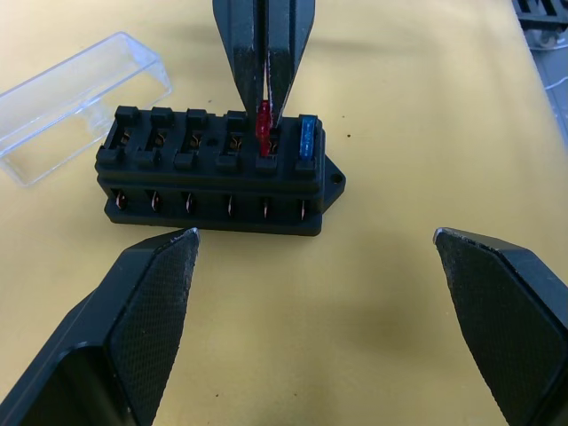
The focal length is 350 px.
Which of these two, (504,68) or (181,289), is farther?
(504,68)

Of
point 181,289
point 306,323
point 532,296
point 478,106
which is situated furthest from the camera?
point 478,106

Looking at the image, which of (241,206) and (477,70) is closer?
(241,206)

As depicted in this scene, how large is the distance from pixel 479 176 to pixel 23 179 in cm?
21.0

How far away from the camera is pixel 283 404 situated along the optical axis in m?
0.111

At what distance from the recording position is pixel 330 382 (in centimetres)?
11.3

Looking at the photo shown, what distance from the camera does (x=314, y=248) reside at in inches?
5.51

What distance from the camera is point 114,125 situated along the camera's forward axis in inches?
5.60

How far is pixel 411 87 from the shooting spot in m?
0.191

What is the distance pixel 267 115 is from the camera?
127 millimetres

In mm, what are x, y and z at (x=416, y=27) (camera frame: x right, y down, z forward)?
(86, -117, 221)

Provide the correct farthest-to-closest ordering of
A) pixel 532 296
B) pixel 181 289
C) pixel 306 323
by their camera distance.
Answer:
1. pixel 306 323
2. pixel 181 289
3. pixel 532 296

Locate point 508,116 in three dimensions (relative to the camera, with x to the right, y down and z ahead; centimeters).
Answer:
(11.9, -4.9, 18.0)

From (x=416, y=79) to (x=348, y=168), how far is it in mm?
78

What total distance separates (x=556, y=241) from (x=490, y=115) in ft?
0.245

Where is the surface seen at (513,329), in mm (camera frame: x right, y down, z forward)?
(46, 24, 68)

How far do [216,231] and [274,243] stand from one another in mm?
25

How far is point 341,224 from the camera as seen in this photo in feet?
0.477

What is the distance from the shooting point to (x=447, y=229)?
0.328 feet

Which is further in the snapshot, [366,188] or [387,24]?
[387,24]

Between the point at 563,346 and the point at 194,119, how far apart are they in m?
0.130

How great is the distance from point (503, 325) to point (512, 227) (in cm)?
8.9

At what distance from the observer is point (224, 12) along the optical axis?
10.8cm
